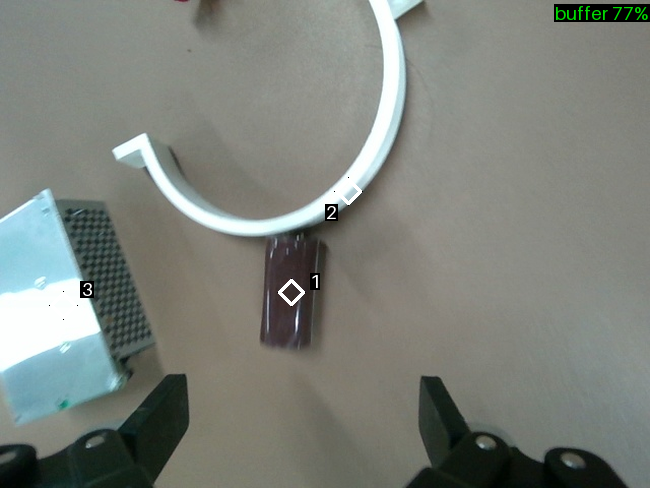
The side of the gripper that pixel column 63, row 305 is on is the left.
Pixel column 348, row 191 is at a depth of 8 inches.
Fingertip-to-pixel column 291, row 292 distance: 3 inches.
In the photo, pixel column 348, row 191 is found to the right of the gripper.
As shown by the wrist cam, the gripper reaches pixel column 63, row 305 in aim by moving up.
